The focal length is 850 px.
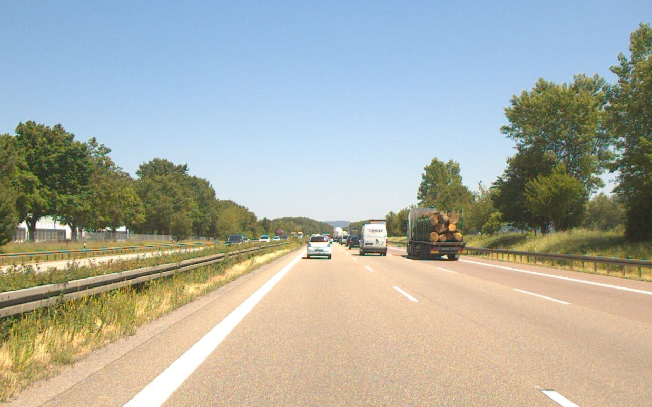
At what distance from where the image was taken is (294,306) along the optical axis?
1875 centimetres

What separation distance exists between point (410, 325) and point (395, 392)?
6.54 m

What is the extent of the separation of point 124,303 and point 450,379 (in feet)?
23.3

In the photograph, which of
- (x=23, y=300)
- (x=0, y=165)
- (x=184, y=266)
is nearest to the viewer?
(x=23, y=300)

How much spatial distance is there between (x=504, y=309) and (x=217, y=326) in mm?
7069

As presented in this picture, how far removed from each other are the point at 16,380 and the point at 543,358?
6408 millimetres

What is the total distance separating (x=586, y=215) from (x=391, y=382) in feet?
241

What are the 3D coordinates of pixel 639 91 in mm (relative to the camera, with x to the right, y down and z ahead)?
(20730, -7039, 56111)

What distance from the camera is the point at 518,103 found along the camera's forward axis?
79205 millimetres

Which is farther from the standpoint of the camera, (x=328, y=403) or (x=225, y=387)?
(x=225, y=387)

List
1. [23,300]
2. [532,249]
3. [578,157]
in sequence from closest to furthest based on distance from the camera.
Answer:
[23,300], [532,249], [578,157]

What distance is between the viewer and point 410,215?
7190 centimetres

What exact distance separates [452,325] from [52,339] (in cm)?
708

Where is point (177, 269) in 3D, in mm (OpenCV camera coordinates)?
(-4119, 1750, 23669)

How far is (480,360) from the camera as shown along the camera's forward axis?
10625mm

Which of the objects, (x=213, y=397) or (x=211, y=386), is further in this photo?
(x=211, y=386)

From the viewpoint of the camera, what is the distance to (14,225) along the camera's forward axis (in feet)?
230

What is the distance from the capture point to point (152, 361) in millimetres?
10340

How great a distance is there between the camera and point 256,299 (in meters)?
20.2

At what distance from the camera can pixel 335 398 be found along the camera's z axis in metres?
7.91

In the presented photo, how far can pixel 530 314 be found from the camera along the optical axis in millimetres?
17550

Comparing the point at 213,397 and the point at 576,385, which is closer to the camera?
the point at 213,397

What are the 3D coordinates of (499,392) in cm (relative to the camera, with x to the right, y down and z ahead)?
(172, 179, 835)
